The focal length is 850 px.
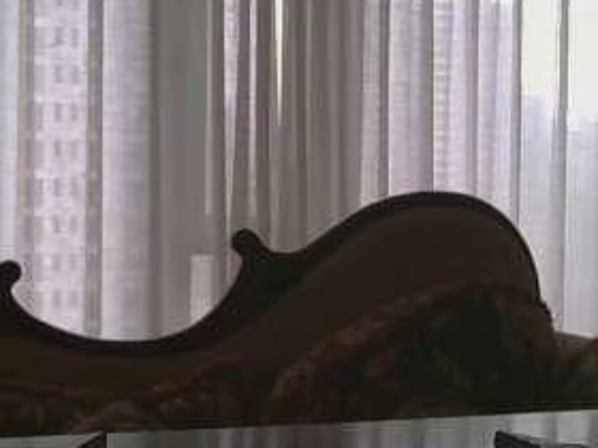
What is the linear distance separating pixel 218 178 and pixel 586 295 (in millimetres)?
1386

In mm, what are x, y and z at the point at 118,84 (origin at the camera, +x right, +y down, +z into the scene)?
(-540, -417, 2504)

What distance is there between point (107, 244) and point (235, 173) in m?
0.452

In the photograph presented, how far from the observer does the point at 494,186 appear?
2.917 meters

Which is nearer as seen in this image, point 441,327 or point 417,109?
point 441,327

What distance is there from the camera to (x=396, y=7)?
110.77 inches

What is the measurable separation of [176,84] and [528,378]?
1.354 metres

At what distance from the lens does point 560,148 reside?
299.9 cm

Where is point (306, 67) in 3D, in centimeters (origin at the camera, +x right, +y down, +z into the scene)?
(2.0, -50.0, 271.0)

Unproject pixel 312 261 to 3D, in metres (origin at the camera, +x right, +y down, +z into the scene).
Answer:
(0.031, 0.092, 2.079)

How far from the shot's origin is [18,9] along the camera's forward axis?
2.413 meters

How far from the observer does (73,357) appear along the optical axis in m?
1.846

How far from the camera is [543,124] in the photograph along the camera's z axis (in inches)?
117.35

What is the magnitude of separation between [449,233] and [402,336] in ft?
1.238

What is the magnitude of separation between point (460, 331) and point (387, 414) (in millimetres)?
254

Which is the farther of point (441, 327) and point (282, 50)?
point (282, 50)

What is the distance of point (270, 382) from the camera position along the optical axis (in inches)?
72.28

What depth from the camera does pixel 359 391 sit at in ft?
5.893

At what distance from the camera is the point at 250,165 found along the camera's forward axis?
8.672 ft

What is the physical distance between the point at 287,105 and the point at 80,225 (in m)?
0.749
